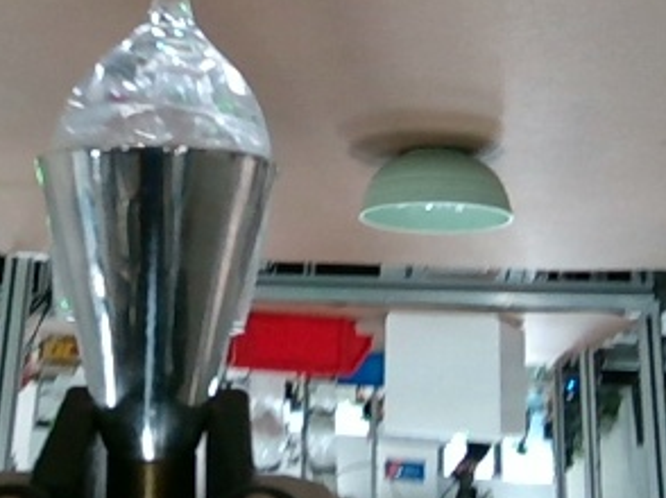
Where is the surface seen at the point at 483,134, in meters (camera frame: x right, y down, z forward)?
(0.122, -0.095, 0.737)

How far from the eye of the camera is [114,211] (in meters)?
0.136

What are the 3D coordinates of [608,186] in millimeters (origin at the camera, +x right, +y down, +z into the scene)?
(267, -64, 907)

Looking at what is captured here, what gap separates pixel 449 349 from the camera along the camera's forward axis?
2.157m

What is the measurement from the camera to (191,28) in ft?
0.967

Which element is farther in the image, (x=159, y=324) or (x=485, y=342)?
(x=485, y=342)

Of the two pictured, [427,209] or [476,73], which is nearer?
[476,73]

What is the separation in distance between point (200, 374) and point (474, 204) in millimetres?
628

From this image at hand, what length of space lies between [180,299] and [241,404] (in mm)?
28

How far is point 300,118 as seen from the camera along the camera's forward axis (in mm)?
702

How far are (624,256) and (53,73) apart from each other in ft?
3.117

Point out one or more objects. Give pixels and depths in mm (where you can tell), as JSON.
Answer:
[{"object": "glass bowl", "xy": [157, 91]}, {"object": "cup", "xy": [157, 279], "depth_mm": 138}]

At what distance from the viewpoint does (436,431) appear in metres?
2.141

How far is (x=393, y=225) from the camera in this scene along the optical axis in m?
0.849

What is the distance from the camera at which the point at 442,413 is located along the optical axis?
2140 millimetres

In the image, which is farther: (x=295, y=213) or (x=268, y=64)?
(x=295, y=213)

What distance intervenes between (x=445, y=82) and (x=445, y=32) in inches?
3.44

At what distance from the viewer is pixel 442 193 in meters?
0.750
